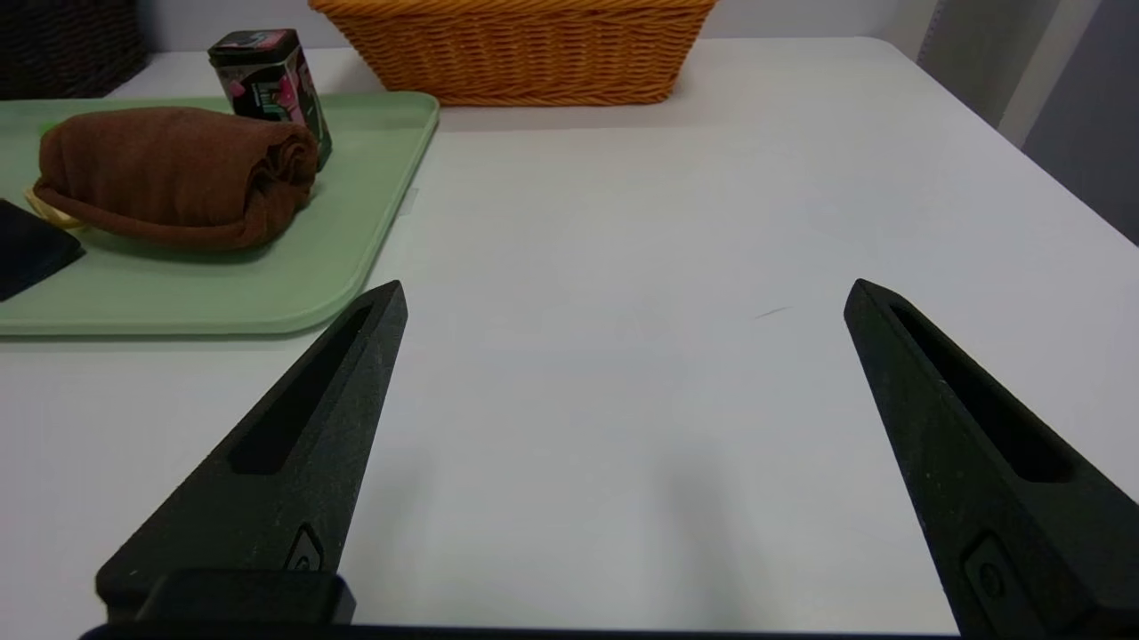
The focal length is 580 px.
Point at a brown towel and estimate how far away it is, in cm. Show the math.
Location: (180, 176)
Endpoints: (165, 245), (185, 107)
Span in the image = √((185 - 165)² + (245 - 107)²) = 139 px
True span ≈ 7.1 cm
Depth = focal length · true span / span in the image = 580 · 7.1 / 139 = 29.6 cm
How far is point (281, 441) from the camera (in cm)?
8.2
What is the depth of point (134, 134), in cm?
28.3
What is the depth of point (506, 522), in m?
0.20
